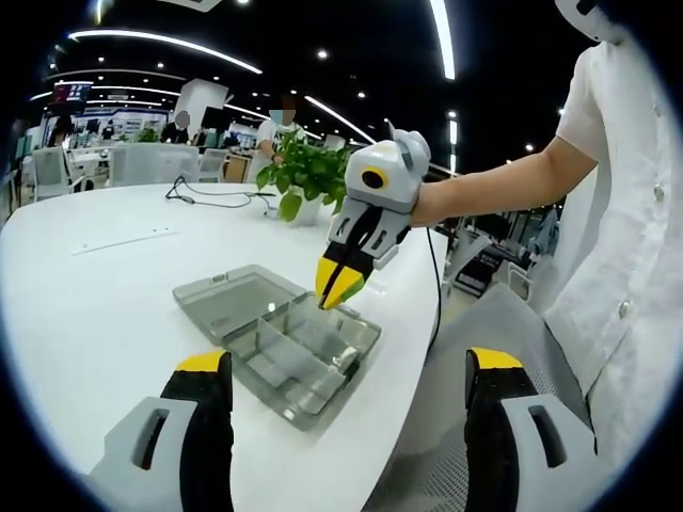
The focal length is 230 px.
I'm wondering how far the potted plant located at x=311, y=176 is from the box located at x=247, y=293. about 472 mm
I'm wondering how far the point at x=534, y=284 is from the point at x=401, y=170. about 2470 mm
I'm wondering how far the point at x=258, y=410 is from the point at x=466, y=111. about 4655 mm
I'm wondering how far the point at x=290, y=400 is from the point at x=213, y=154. about 2850 mm
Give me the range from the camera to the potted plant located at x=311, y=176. about 659 mm
